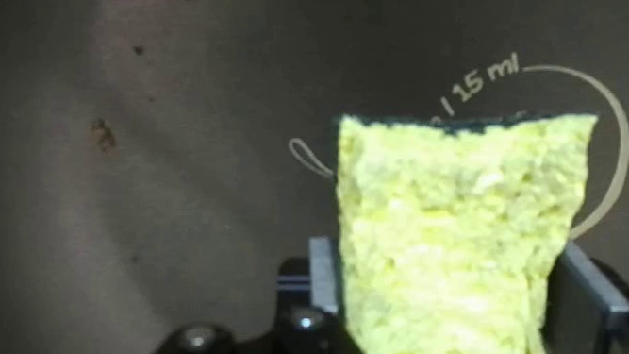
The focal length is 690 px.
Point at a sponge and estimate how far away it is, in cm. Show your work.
Location: (460, 195)
Edges: (341, 259), (556, 257)
Size in the image = sqrt((556 - 341)^2 + (259 - 257)^2) = 215 px
Actual size: about 4.7 cm
Depth = focal length * actual size / size in the image = 690 * 4.7 / 215 = 15.1 cm
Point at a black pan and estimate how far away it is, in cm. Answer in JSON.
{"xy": [74, 37], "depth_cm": 17.0}
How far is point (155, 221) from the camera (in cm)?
19.7
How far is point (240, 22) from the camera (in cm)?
17.0
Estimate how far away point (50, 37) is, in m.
0.169
